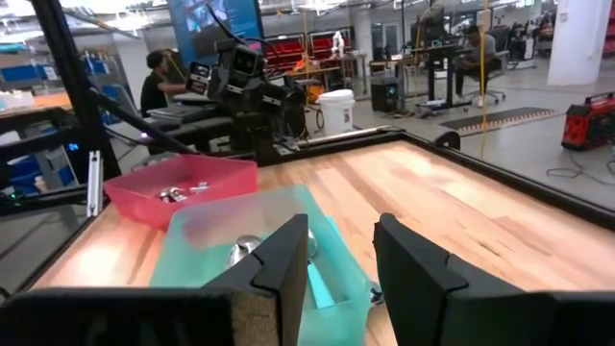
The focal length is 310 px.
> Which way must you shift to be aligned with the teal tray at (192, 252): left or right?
left
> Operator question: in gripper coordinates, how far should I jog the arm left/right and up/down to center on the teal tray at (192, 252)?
16.8 cm left and 18.4 cm down
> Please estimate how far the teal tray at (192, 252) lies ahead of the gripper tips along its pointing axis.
around 25.1 cm
